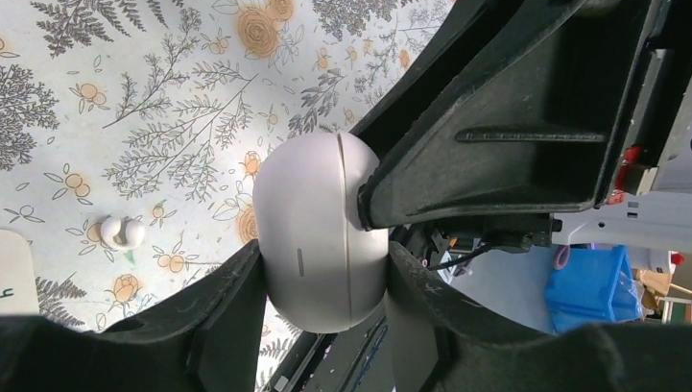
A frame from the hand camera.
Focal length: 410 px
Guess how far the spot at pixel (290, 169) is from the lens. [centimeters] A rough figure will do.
11cm
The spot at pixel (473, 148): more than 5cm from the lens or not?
yes
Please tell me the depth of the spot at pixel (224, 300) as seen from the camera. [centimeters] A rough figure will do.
9cm
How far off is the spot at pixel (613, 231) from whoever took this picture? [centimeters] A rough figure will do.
41cm
